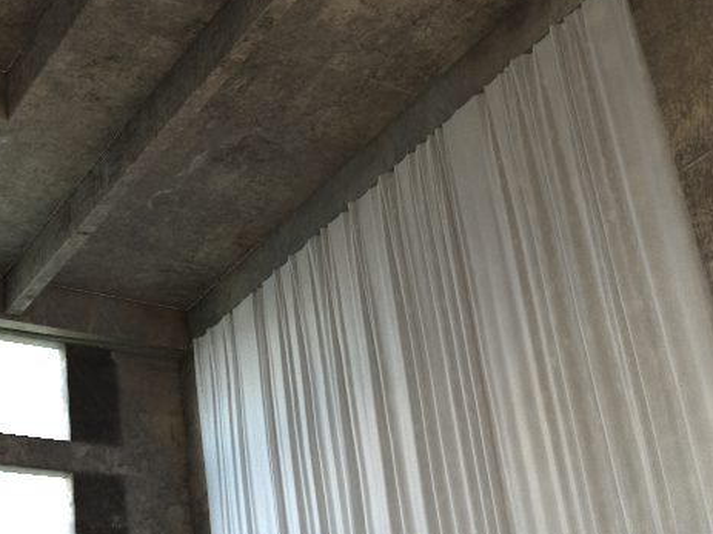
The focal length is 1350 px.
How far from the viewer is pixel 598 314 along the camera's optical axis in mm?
11580

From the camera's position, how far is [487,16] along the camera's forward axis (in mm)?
13602

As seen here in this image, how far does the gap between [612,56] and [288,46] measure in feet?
10.7

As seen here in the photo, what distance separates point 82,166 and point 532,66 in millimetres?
5038

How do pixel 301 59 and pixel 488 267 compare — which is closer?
pixel 488 267

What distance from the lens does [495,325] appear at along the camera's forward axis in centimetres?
1261

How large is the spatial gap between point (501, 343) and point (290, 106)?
3673mm

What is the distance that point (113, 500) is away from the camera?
648 inches

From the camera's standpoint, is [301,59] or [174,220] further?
[174,220]

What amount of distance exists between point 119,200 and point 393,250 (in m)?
2.97

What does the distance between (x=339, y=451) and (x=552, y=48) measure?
465 cm

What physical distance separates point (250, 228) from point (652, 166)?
20.7 feet

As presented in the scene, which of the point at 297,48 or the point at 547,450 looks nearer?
the point at 547,450

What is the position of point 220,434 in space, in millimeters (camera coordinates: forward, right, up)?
(16445, -1661, -2052)

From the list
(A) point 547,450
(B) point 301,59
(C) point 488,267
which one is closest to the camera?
(A) point 547,450

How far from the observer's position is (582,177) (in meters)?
12.1

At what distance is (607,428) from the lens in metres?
11.1

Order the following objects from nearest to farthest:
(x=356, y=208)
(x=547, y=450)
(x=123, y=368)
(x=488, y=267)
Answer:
(x=547, y=450), (x=488, y=267), (x=356, y=208), (x=123, y=368)

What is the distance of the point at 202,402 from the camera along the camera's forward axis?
1698 cm

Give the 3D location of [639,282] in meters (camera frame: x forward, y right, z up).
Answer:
(11.28, 2.32, -0.14)

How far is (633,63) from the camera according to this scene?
11.8 meters

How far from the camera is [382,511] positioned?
13463 mm

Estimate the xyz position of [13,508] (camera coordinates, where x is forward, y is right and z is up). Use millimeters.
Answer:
(42037, -10908, -7627)
